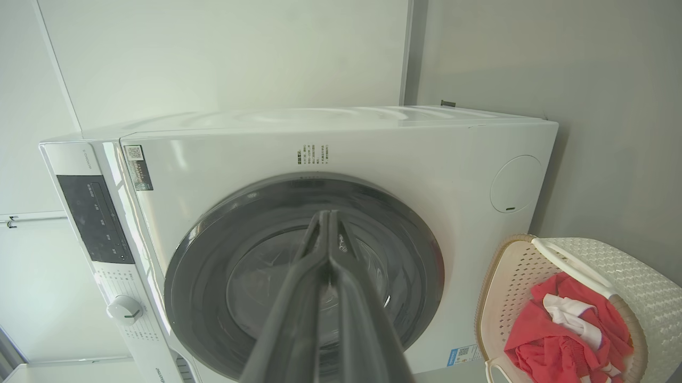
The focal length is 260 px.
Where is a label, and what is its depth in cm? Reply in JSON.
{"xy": [311, 153], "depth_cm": 40.1}
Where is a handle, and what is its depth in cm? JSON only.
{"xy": [600, 285], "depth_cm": 26.9}
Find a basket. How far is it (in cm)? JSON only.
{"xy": [624, 274], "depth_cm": 29.9}
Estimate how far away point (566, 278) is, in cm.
44.8
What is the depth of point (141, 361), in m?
0.577
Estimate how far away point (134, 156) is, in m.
0.362
